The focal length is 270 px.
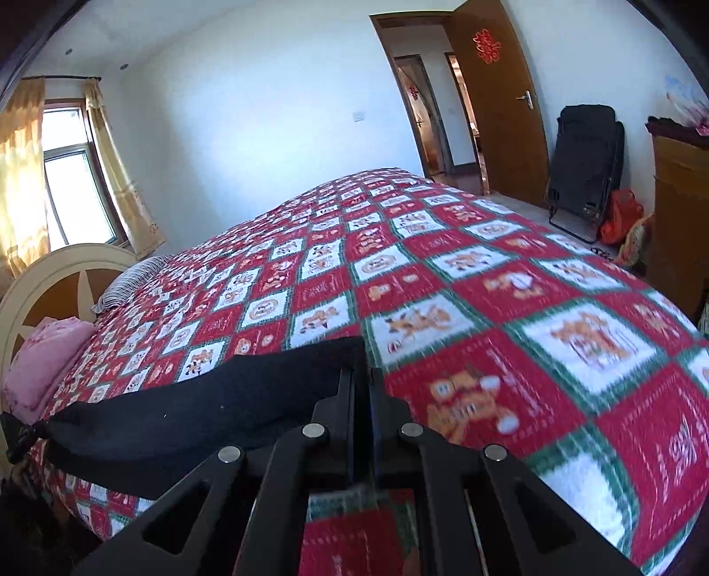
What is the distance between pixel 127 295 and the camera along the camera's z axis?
1088mm

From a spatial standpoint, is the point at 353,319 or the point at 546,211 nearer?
the point at 353,319

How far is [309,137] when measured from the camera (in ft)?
6.536

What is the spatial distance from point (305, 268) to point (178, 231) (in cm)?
248.8

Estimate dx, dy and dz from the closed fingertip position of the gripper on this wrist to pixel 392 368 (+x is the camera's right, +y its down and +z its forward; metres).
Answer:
(0.024, 0.008, 0.055)

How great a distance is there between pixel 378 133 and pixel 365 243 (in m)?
2.073

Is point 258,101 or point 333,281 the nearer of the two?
point 333,281

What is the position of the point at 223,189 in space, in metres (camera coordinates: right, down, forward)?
(-1.212, -1.047, 2.111)

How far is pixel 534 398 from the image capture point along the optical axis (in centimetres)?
10.8

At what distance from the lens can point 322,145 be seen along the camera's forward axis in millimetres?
2042

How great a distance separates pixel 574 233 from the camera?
1.342 m

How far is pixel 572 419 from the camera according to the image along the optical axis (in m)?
0.087

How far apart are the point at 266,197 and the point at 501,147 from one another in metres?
2.246

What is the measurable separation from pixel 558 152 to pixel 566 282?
1.934 metres

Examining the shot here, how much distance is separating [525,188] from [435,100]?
2254mm

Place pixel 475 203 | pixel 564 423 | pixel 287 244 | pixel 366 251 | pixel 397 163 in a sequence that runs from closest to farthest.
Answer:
pixel 564 423 → pixel 366 251 → pixel 475 203 → pixel 287 244 → pixel 397 163

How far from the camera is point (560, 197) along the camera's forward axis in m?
1.385

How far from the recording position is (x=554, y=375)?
4.46 inches

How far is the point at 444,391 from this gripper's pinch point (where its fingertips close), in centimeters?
5.1

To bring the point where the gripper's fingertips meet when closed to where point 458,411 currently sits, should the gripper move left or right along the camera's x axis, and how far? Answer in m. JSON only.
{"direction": "right", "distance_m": 0.051}

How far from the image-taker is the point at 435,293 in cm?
25.8

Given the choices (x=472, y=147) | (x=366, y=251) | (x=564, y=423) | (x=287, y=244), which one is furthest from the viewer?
(x=472, y=147)

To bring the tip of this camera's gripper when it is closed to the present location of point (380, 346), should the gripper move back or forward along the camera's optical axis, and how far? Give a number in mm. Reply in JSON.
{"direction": "forward", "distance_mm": 88}

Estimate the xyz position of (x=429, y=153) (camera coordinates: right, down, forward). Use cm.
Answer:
(105.8, -220.9, 345.3)

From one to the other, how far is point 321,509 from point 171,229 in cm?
288.9

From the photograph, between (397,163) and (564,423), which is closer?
(564,423)

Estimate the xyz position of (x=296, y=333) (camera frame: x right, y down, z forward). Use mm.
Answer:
(-70, 34, 311)
